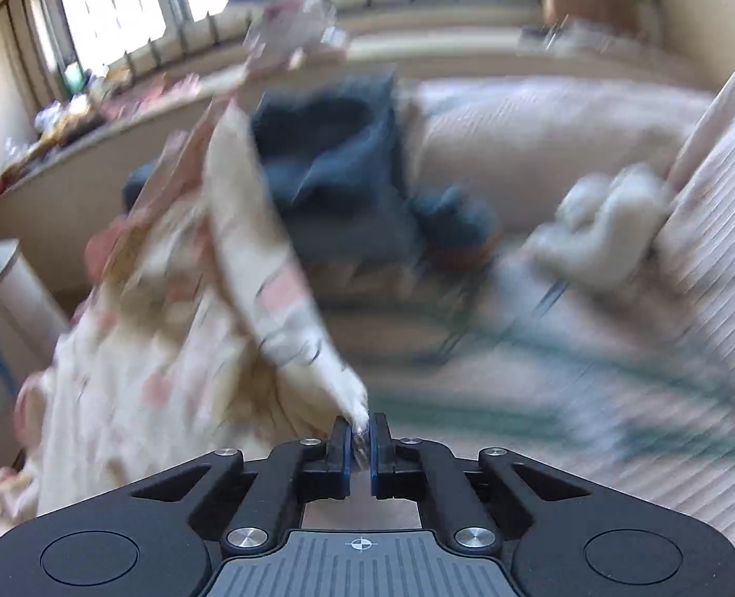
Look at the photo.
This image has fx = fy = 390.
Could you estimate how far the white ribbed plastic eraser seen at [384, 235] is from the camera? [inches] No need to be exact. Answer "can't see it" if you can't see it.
can't see it
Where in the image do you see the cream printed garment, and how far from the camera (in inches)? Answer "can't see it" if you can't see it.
[164, 346], 10 inches
